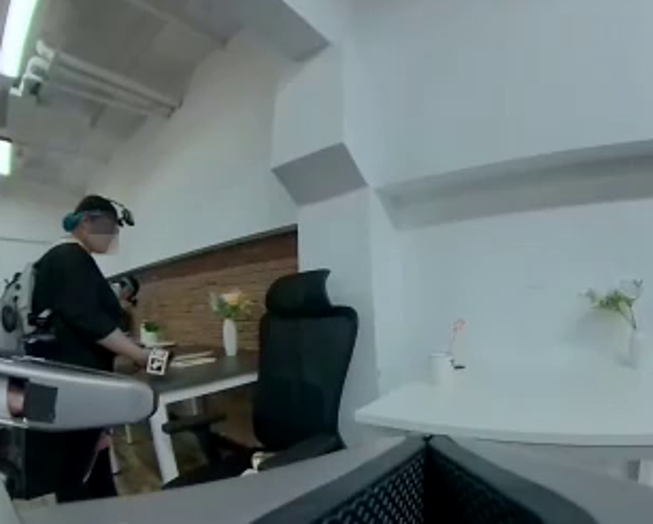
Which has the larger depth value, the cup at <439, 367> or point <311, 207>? Point <311, 207>.
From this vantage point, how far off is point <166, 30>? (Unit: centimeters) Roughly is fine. Around 231 centimeters.
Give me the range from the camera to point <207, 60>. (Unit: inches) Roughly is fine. Around 104 inches.
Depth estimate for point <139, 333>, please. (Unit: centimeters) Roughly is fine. Around 328 centimeters.
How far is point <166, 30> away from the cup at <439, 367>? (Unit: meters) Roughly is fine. Around 3.06 meters.
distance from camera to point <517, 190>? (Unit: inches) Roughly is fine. Around 40 inches.
